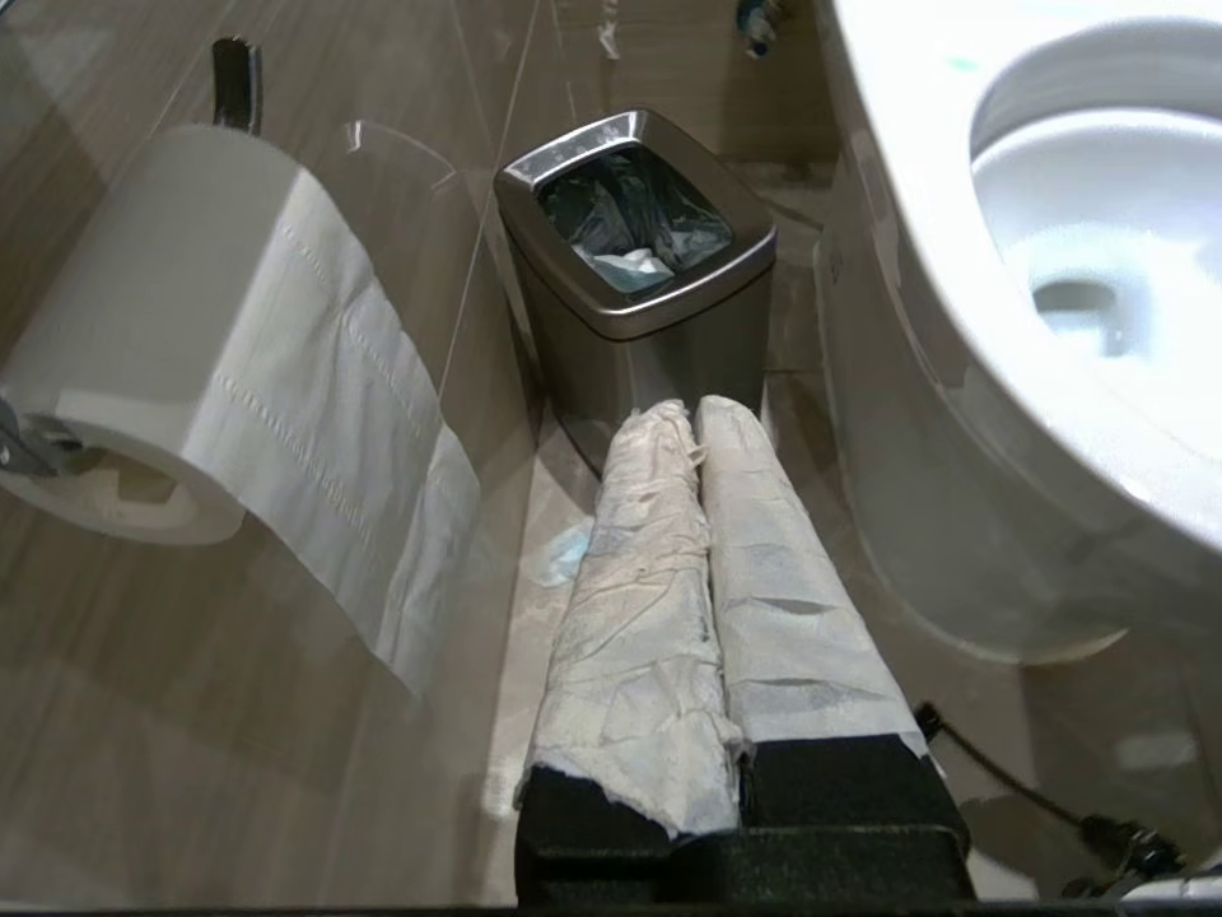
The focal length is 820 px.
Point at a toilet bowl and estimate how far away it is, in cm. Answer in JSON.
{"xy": [1122, 265], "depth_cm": 64.7}
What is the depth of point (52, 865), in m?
0.269
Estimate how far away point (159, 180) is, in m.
0.219
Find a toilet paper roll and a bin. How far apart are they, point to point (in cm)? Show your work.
Toilet paper roll: at (217, 354), depth ≈ 20.7 cm
Bin: at (640, 231), depth ≈ 81.6 cm
Offset across the image ≈ 24.9 cm
Depth offset = 81.6 - 20.7 = 60.9 cm
Straight-line distance = √(offset across the image² + depth offset²) = √(24.9² + 60.9²) = 65.8 cm
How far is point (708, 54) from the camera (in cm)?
103.2
